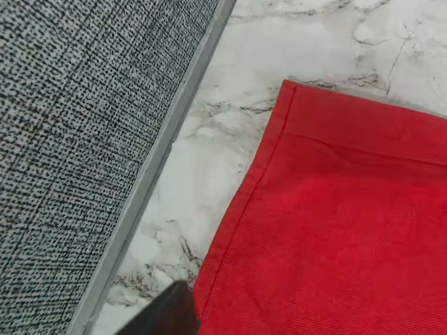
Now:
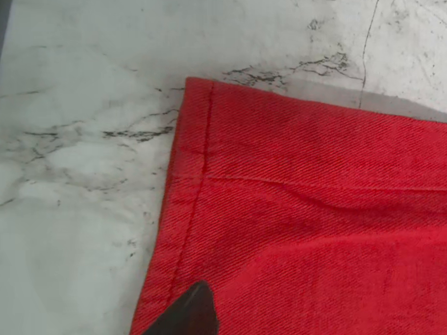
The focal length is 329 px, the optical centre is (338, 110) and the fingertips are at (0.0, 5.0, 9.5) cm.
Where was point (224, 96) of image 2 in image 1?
[302, 90]
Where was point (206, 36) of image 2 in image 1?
[298, 63]
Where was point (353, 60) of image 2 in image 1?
[382, 79]
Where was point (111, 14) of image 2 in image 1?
[255, 52]
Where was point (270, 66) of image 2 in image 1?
[330, 80]
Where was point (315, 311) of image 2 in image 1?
[335, 228]
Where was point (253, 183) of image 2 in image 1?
[310, 140]
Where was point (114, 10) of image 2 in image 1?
[257, 49]
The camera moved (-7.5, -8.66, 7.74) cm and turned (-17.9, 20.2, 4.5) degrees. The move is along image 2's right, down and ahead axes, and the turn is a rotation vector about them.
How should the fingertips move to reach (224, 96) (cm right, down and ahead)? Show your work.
Same point in image 1: (302, 90)
Lens distortion: small
With the camera's turn undone = (302, 90) rotated by (17.9, -20.2, -4.5) degrees = (159, -20)
Shift in y = -20 − 96 = -116 px
Pixels from centre = -20 − 110 = -130 px
Depth = (focal length × move down − pixels from centre × move ahead) / shift = (329 × (-8.66) − (-130) × 7.74) / (-116) = (-2849.14 − (-1006.2)) / (-116) = -1842.94 / (-116) = 15.9 cm
Right of the camera = (x − centre x) × depth / focal length = (224 − 338) × 15.9 / 329 = -5.5 cm
Down from the camera = (y − centre y) × depth / focal length = (96 − 110) × 15.9 / 329 = -0.7 cm
Offset = (right, down, depth) − fingertips = (-5.5, -0.7, 15.9) − (0.0, 5.0, 9.5) = (-5.5, -5.7, 6.4) cm
Between the fingers? no
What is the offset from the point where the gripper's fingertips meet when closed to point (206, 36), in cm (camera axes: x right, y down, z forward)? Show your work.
Same point in image 1: (298, 63)
Lens distortion: small
With the camera's turn undone = (298, 63) rotated by (17.9, -20.2, -4.5) degrees = (147, -56)
Shift in y = -56 − 36 = -92 px
Pixels from centre = -56 − 110 = -166 px
Depth = (focal length × move down − pixels from centre × move ahead) / shift = (329 × (-8.66) − (-166) × 7.74) / (-92) = (-2849.14 − (-1284.84)) / (-92) = -1564.3 / (-92) = 17.0 cm
Right of the camera ≈ -6.9 cm
Down from the camera ≈ -3.6 cm
Offset = (right, down, depth) − fingertips = (-6.9, -3.6, 17.0) − (0.0, 5.0, 9.5) = (-6.9, -8.6, 7.5) cm
Between the fingers? no
